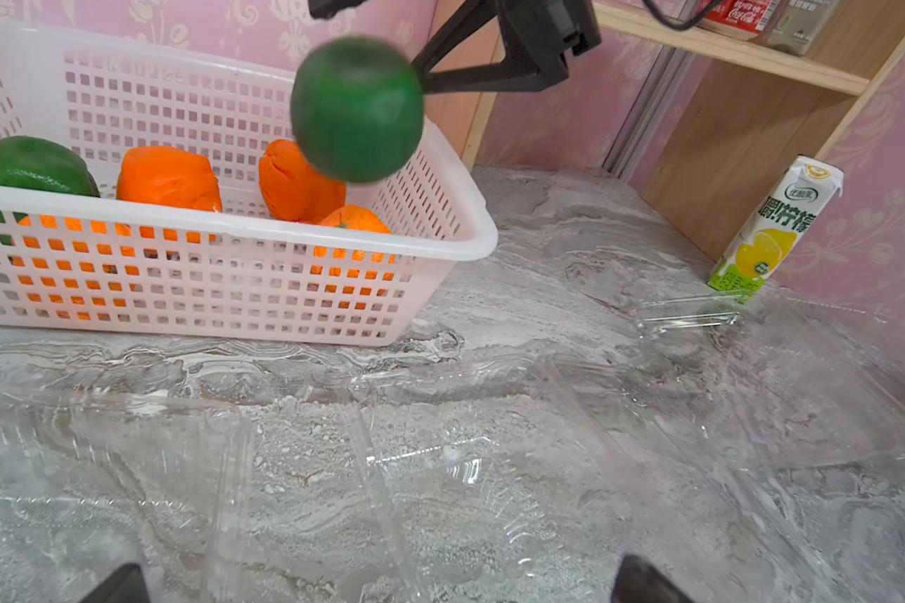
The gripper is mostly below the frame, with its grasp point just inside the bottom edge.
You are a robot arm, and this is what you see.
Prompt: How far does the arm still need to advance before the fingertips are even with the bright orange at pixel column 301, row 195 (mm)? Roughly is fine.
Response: 325 millimeters

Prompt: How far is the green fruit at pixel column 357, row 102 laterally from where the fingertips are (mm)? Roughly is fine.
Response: Left: 12 millimeters

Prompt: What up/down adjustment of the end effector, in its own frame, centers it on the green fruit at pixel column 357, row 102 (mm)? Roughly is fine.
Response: Up: 70 millimeters

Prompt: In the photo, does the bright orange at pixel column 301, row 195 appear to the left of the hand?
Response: Yes

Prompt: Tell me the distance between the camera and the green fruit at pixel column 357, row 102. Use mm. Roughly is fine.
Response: 227 millimeters

